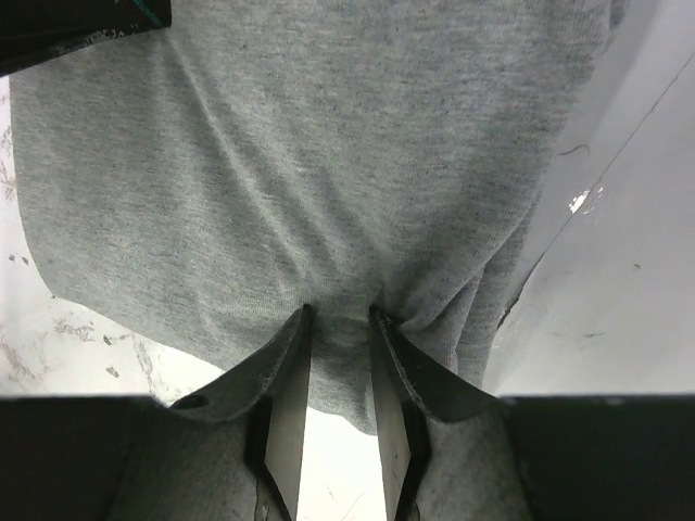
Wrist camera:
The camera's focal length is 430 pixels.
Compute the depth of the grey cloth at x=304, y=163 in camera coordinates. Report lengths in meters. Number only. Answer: 0.137
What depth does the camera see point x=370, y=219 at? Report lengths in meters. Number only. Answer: 0.134
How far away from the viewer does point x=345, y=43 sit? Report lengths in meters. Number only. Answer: 0.120
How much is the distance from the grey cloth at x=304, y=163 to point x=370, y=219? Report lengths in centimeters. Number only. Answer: 2.8
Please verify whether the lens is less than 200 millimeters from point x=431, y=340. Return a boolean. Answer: True
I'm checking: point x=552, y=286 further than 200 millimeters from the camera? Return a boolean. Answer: False
